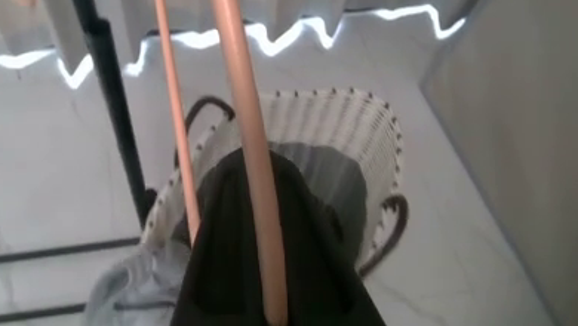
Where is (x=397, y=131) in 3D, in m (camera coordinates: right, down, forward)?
(0.169, -0.050, 0.805)

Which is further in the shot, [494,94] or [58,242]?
[494,94]

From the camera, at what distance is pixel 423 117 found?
1.39 m

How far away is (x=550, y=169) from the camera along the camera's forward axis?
1111 millimetres

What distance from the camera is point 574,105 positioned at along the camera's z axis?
105.2 cm

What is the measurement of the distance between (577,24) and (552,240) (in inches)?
17.57

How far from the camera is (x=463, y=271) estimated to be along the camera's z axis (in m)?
1.17

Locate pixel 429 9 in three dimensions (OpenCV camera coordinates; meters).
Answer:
(0.420, -0.470, 1.572)

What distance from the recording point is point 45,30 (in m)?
1.25

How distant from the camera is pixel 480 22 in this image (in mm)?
1267

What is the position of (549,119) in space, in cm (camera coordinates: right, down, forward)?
(53.8, -9.0, 110.5)

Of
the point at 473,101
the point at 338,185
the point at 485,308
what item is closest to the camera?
the point at 338,185

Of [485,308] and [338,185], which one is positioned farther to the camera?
[485,308]

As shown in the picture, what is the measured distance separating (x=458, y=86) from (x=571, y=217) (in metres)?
0.43

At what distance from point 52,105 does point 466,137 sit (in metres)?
1.10

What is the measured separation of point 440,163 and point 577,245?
354 millimetres

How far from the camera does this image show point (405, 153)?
132.8 centimetres

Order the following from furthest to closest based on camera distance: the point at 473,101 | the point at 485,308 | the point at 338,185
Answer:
1. the point at 473,101
2. the point at 485,308
3. the point at 338,185

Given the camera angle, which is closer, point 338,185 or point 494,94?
point 338,185

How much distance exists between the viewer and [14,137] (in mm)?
1183

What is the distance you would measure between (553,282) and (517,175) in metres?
0.24

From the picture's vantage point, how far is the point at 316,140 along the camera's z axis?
3.055 feet

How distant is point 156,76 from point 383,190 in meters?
0.81
